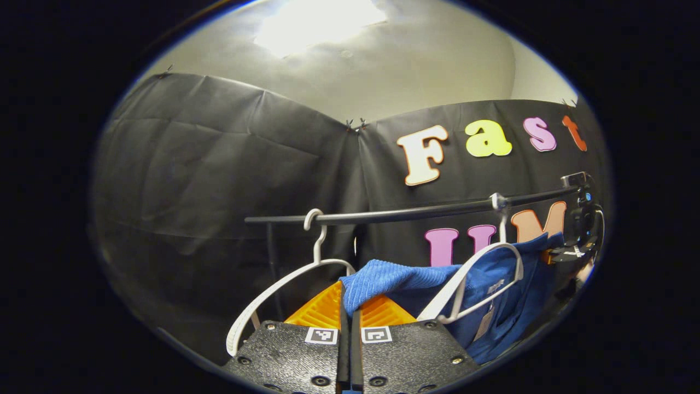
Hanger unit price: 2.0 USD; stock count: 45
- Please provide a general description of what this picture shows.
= A gripper with orange fingers holds part of a blue garment near white hangers on a rail, in front of a black backdrop decorated with colourful letters.
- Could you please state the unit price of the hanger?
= The unit price of the hanger is 2.0 USD.
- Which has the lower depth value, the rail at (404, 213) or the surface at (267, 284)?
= rail at (404, 213)
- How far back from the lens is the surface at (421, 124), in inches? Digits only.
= 30.4
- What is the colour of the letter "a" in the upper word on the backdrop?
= The letter "a" is yellow.
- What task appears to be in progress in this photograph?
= Hanging up a garment
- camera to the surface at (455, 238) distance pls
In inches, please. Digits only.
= 22.7
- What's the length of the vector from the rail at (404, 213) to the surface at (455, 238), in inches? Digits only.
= 20.2
